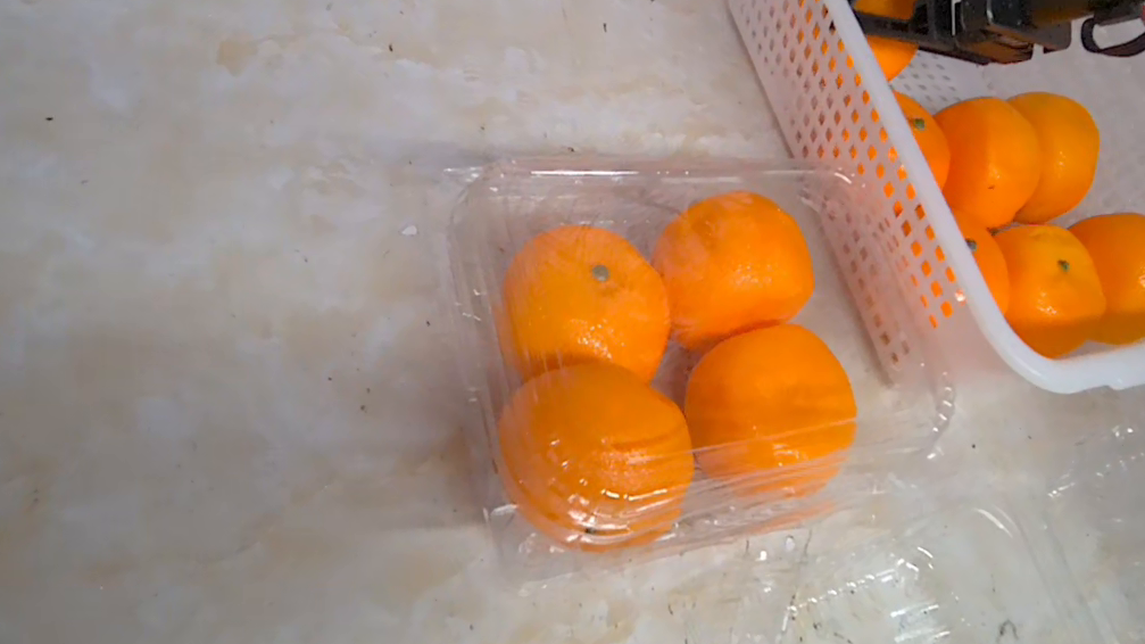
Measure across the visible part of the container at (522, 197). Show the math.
True span ≈ 19.3 cm
Opposite edges: (665, 161), (733, 539)
Span in the image = √((733 − 665)² + (539 − 161)²) = 384 px
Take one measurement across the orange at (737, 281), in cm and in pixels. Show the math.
True span ≈ 5.6 cm
Opposite edges: (712, 198), (752, 327)
Span in the image = √((752 − 712)² + (327 − 198)²) = 135 px
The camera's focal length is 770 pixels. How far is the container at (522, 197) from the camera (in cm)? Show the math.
Depth = focal length × true span / span in the image = 770 × 19.3 / 384 = 38.7 cm
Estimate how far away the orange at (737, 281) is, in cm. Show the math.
Depth = focal length × true span / span in the image = 770 × 5.6 / 135 = 31.9 cm
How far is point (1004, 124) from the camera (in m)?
0.44
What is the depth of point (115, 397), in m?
0.27
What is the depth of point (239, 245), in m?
0.31
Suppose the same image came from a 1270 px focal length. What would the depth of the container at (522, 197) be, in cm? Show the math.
Depth = focal length × true span / span in the image = 1270 × 19.3 / 384 = 63.8 cm
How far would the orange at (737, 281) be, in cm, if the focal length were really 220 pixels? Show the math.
Depth = focal length × true span / span in the image = 220 × 5.6 / 135 = 9.1 cm
